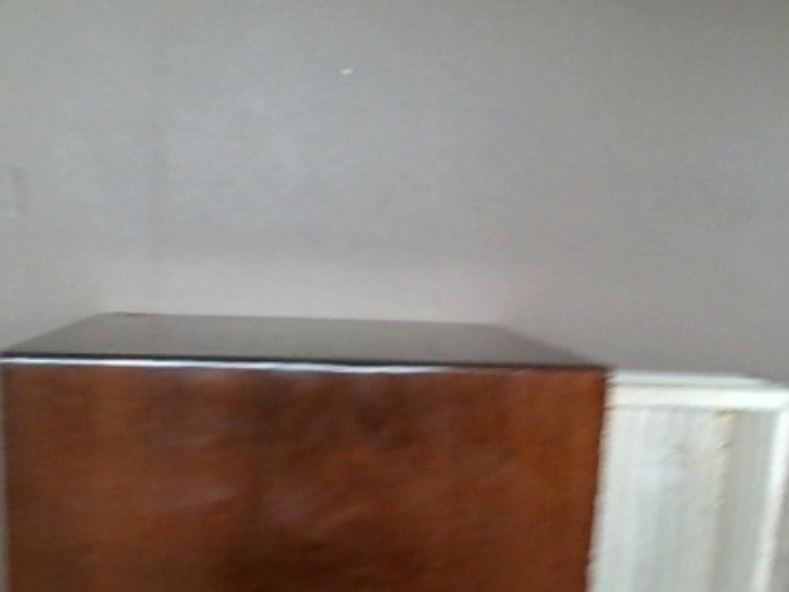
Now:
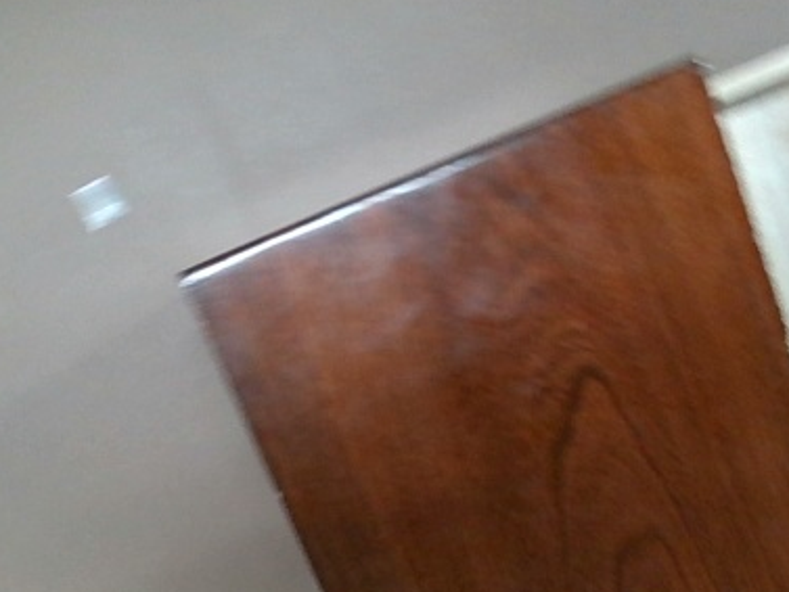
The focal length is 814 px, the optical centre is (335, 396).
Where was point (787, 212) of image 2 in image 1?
[651, 520]
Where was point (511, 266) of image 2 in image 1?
[340, 492]
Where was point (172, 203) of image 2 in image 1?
[82, 226]
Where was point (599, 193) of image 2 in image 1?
[457, 459]
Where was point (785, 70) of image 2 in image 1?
[697, 401]
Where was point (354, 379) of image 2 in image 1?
[132, 536]
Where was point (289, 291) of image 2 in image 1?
[102, 421]
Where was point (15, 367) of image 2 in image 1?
out of view
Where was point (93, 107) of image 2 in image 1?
[42, 95]
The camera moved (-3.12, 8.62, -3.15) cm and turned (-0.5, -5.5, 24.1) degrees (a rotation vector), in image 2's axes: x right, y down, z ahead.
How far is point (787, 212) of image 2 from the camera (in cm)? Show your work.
Same point in image 1: (651, 520)
Lens distortion: small
With the camera's turn undone = (651, 520) rotated by (0.5, 5.5, -24.1) degrees = (765, 356)
Disparity in y = 356 - 212 = 144 px
Pixels from centre = 356 - 396 = -40 px
Depth = (focal length · move down - pixels from centre · move ahead) / disparity = (814 · 8.62 - (-40) · (-3.15)) / 144 = (7016.68 - 126) / 144 = 6890.68 / 144 = 47.9 cm
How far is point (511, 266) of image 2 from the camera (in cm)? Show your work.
Same point in image 1: (340, 492)
Lens distortion: small
With the camera's turn undone = (340, 492) rotated by (0.5, 5.5, -24.1) degrees = (454, 459)
Disparity in y = 459 - 266 = 193 px
Pixels from centre = 459 - 396 = 63 px
Depth = (focal length · move down - pixels from centre · move ahead) / disparity = (814 · 8.62 - 63 · (-3.15)) / 193 = (7016.68 - (-198.45)) / 193 = 7215.13 / 193 = 37.4 cm
